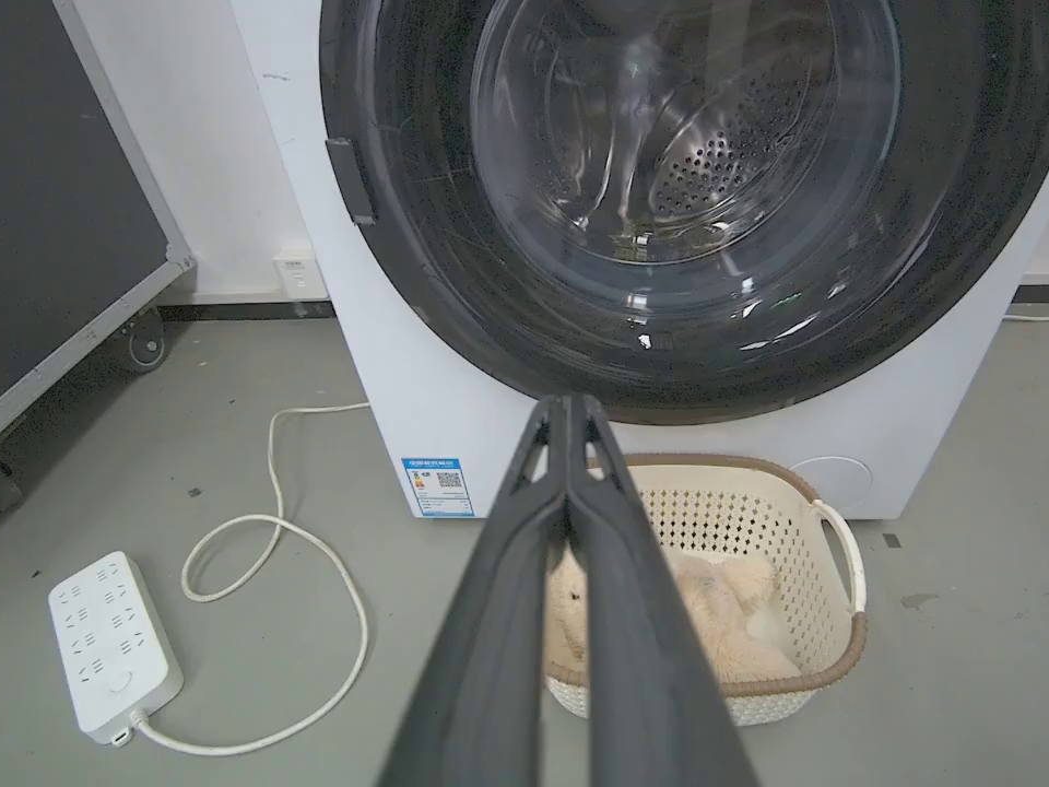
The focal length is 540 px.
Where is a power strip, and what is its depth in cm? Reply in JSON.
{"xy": [112, 641], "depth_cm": 59.0}
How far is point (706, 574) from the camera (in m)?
0.526
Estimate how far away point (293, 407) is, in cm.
94.2
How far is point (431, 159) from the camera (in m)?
0.394
